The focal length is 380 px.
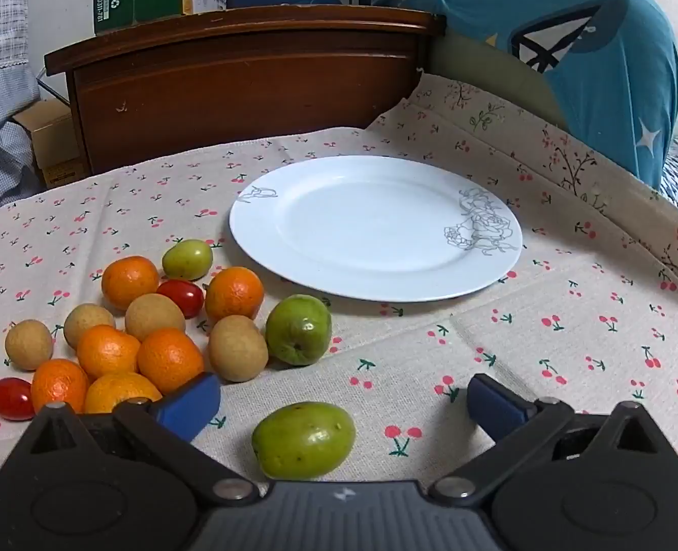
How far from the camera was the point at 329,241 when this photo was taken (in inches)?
9.58

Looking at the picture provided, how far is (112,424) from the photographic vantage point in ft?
0.248

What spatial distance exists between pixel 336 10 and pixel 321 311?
0.373 metres

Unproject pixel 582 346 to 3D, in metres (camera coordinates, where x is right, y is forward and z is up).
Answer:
(0.133, 0.172, -0.038)

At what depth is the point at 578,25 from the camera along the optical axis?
20.3 cm

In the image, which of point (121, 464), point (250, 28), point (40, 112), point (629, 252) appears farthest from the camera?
point (40, 112)

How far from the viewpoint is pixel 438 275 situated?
0.208 metres

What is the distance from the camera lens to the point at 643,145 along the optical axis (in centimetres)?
19.7

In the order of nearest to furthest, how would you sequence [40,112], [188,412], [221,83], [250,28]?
[188,412]
[250,28]
[221,83]
[40,112]

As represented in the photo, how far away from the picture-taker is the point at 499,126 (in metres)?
0.315

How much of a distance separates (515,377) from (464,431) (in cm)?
4.0

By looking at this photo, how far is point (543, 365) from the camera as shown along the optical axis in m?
0.161

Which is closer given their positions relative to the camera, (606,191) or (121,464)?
(121,464)

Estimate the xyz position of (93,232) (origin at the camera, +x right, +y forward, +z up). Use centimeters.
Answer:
(-20.0, 26.1, 3.6)

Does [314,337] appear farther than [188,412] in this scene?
Yes

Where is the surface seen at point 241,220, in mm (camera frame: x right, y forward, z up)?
(-65, 247, 37)

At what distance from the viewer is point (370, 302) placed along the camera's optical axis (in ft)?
0.661

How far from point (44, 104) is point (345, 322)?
782 mm

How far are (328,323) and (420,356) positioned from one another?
0.147 ft

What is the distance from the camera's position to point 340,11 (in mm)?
358

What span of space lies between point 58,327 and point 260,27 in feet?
1.187

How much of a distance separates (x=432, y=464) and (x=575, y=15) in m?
0.327
